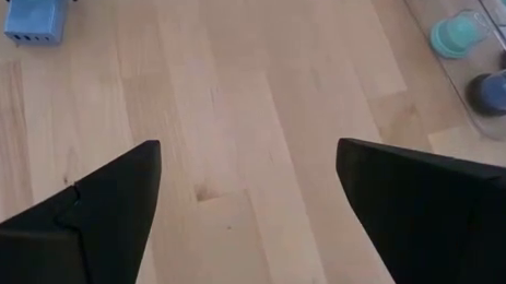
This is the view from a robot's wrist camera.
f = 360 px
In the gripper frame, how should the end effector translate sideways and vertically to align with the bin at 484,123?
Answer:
Right by 258 millimeters and down by 97 millimeters
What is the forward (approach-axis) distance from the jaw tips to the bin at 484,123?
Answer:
Approximately 231 millimeters
